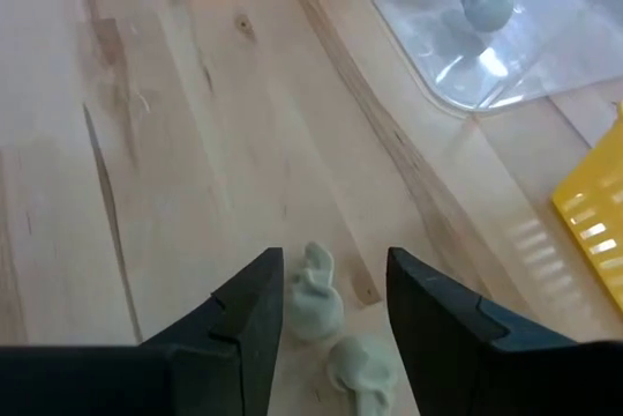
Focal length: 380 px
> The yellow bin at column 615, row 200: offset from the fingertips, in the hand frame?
Right 106 mm, up 8 mm, forward 36 mm.
